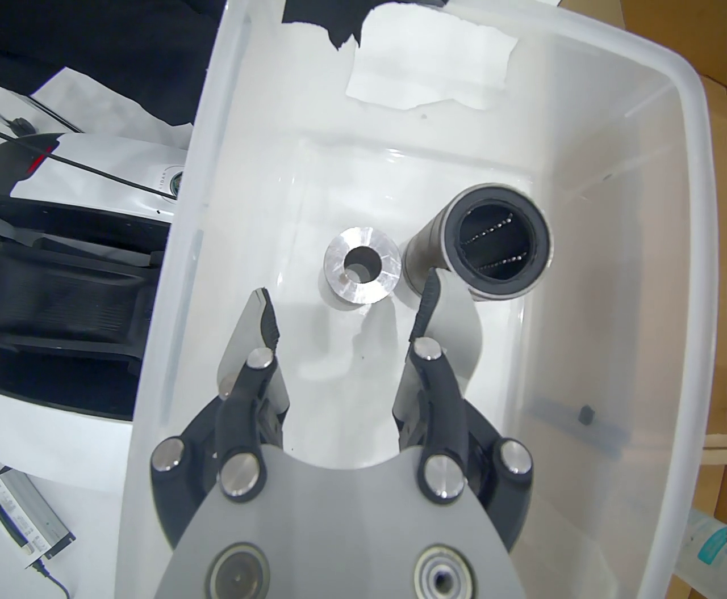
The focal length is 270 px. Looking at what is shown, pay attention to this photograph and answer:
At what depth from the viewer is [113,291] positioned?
1.507 ft

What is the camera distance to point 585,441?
0.400 feet

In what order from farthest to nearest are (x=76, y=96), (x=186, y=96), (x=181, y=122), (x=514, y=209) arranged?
(x=76, y=96)
(x=181, y=122)
(x=186, y=96)
(x=514, y=209)

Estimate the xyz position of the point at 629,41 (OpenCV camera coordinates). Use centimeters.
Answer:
(11.1, -9.9, 9.3)

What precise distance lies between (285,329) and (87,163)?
49.7cm

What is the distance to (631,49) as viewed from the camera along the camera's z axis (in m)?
0.09

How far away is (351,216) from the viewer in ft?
0.60

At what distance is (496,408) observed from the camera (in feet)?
0.58

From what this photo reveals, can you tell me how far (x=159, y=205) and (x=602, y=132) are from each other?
50.1 cm

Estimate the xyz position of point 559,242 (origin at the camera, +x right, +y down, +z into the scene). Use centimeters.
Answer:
(12.5, -2.7, 16.2)

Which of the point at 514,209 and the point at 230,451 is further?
the point at 514,209

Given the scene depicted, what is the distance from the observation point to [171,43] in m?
0.31

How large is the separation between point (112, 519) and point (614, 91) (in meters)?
0.75

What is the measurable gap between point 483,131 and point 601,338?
0.428 ft

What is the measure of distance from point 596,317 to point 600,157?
0.285ft

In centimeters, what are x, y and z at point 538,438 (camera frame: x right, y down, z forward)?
(10.6, 8.9, 15.1)

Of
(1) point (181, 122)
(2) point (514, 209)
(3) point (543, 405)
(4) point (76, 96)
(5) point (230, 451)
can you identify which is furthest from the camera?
(4) point (76, 96)

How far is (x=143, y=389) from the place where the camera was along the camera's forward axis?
79mm

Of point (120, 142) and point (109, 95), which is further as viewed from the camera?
point (109, 95)

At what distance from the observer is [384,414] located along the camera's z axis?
0.17 m

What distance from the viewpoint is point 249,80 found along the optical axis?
104 mm

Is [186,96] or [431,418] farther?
[186,96]

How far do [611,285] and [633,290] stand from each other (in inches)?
0.45
